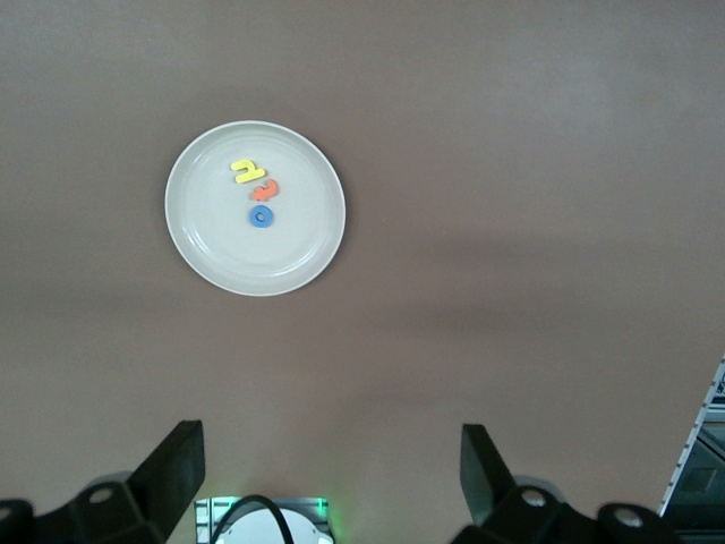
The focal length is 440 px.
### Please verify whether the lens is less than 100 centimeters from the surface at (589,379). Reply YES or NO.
YES

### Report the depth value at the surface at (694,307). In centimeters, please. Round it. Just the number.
62

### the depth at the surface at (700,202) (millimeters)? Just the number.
569

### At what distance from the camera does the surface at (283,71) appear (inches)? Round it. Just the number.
18

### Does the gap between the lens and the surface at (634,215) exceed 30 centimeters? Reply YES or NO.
YES

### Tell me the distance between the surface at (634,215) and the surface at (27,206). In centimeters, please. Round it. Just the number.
73

